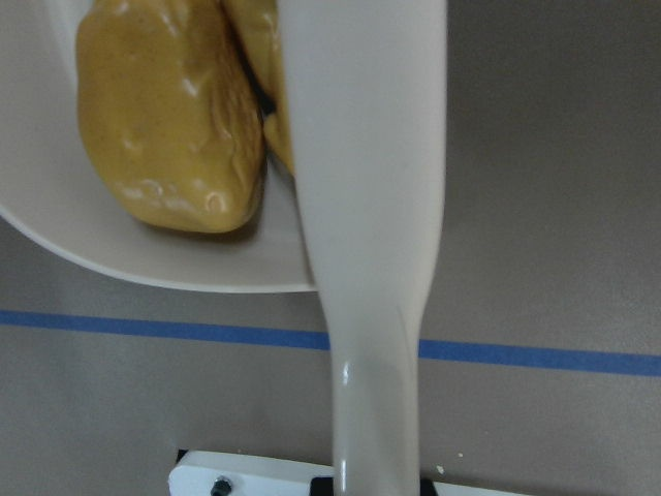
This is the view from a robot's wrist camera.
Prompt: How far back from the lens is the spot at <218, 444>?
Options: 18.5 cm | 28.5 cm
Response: 28.5 cm

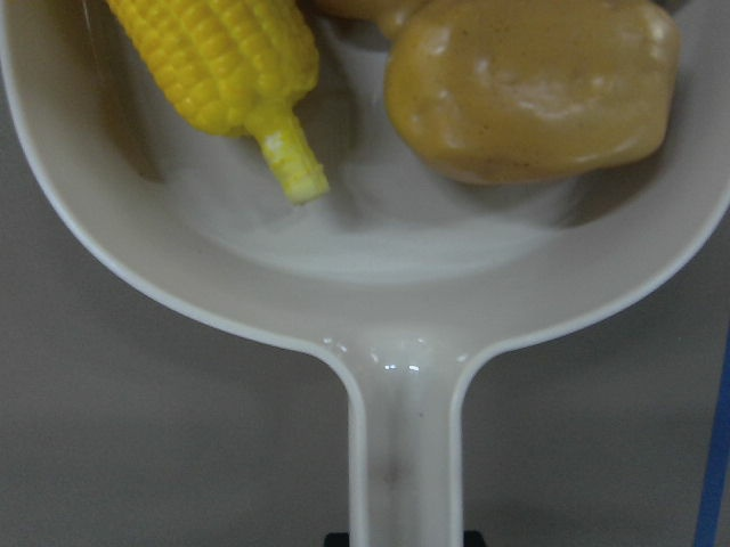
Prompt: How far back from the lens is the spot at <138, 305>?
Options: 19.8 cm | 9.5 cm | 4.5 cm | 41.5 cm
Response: 19.8 cm

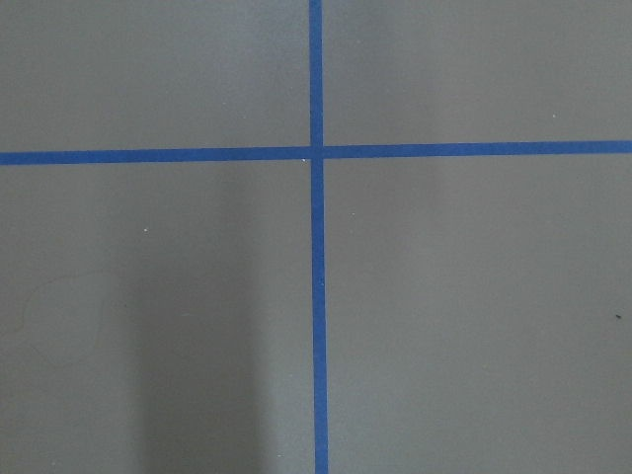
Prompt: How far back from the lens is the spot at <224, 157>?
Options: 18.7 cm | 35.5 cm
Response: 35.5 cm

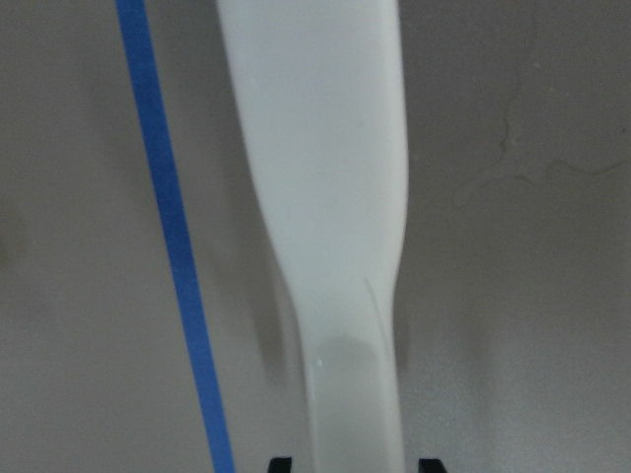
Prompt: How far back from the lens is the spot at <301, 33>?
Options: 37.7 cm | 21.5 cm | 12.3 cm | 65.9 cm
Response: 12.3 cm

